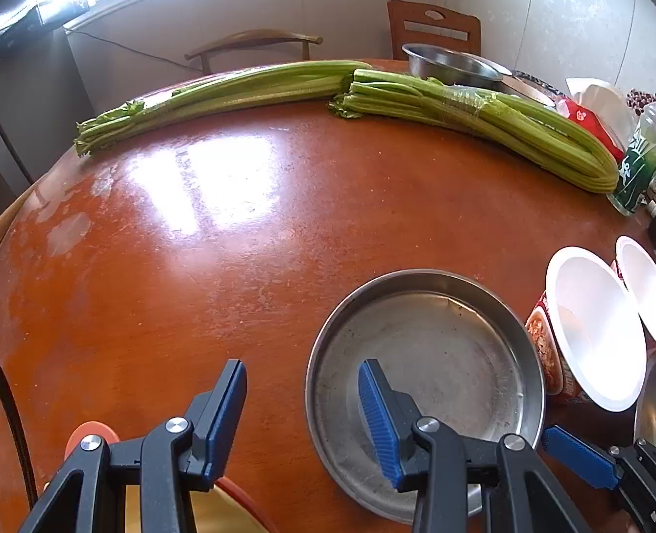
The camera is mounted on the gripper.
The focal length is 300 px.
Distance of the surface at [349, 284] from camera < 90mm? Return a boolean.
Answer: False
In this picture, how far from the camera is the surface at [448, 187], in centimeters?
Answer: 25.6cm
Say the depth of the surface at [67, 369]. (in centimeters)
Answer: 14.1cm
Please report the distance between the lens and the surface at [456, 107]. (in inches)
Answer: 11.5in
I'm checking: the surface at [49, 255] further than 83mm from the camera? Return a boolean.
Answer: True
